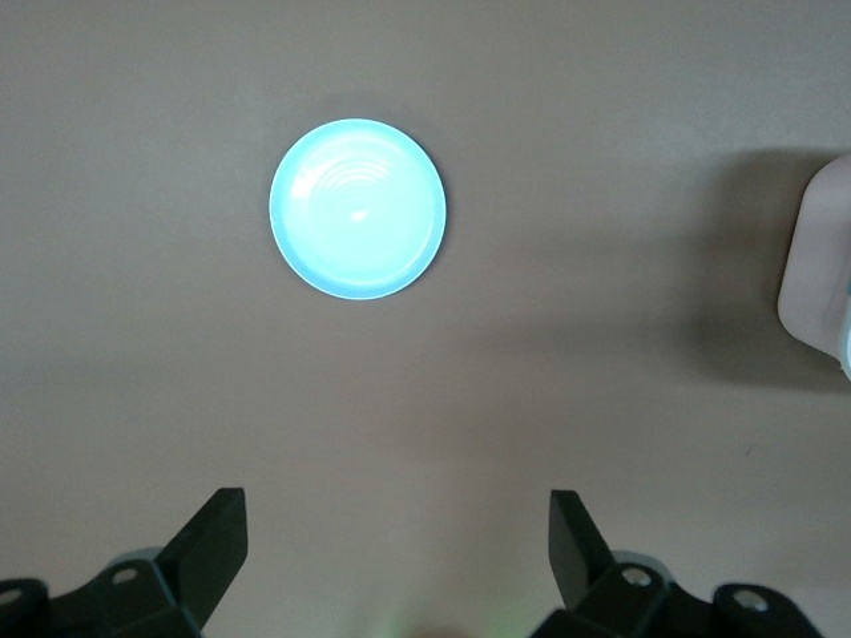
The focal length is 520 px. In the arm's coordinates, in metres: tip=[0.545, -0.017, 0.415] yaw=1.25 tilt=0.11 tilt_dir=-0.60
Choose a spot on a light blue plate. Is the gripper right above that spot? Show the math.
Light blue plate: pixel (355, 198)
Spot straight below the gripper: (432, 306)
Offset right in the picture ≈ -0.078 m
Offset up in the picture ≈ 0.118 m
Picture right, in the arm's axes = (cos(yaw), sin(yaw)) = (cos(1.25), sin(1.25)) = (0.315, 0.949)
Picture up, in the arm's axes = (-sin(yaw), cos(yaw)) = (-0.949, 0.315)
Move = offset right × picture right + offset up × picture up = -0.078 × (0.315, 0.949) + 0.118 × (-0.949, 0.315) = (-0.137, -0.037) m
Target = tip + move = (0.545, -0.017) + (-0.137, -0.037) = (0.408, -0.054) m
Length of the move = √((-0.137)² + (-0.037)²) = 0.142 m
Lined up (within 0.02 m)? 0.142 ≥ 0.02, so no
